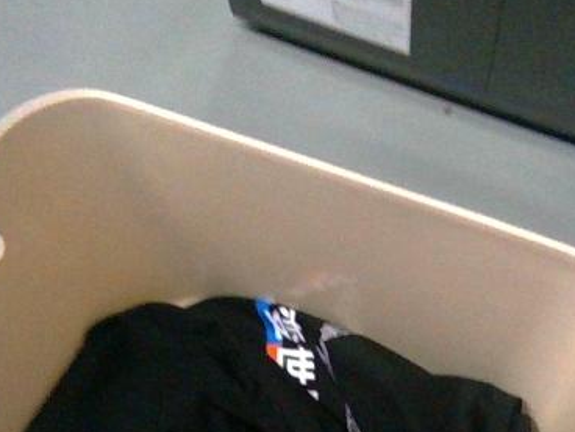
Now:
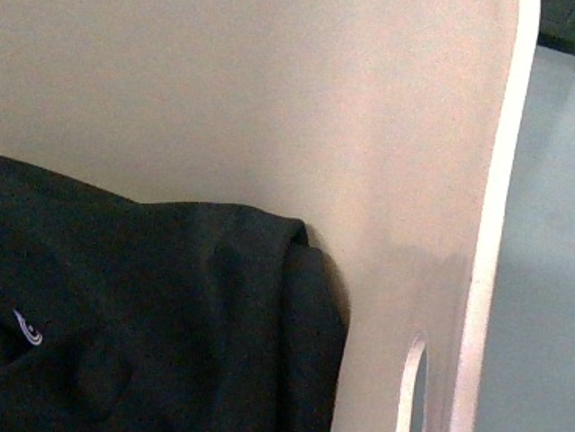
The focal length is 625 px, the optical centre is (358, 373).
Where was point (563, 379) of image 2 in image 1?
out of view
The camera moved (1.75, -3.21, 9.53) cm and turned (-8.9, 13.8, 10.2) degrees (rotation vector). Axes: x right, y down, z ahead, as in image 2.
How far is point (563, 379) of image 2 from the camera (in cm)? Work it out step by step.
Match in image 1: out of view, so can't triangulate
Estimated depth ≈ 45.5 cm
